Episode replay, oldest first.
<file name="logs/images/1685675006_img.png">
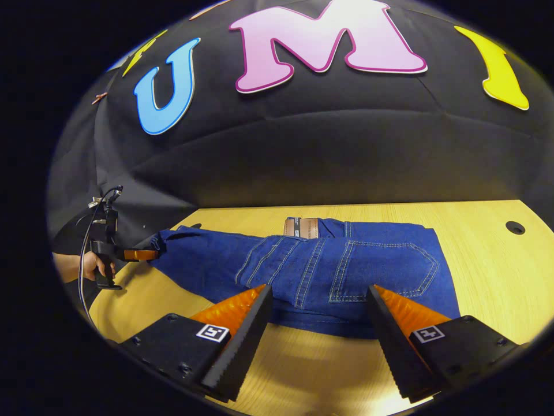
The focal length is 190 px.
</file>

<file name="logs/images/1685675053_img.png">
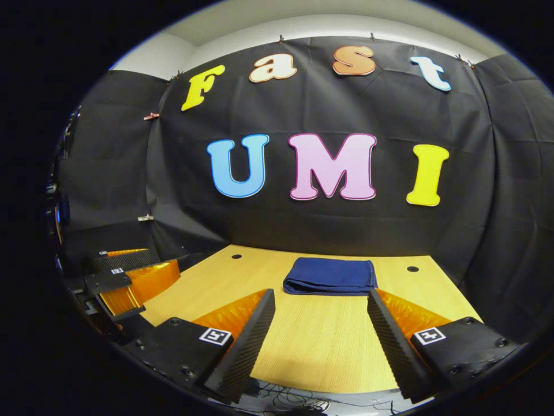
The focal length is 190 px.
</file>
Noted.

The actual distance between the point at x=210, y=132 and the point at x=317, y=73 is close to 52.0 cm.
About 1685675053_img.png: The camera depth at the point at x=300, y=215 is 76.5 cm.
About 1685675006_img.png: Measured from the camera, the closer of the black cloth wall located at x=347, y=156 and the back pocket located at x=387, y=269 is the back pocket.
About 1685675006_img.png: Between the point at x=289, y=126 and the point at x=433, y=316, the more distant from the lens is the point at x=289, y=126.
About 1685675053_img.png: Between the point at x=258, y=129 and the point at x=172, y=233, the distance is 69.1 cm.
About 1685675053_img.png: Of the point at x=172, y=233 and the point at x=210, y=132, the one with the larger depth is the point at x=172, y=233.
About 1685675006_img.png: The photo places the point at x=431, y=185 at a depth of 31.7 cm.
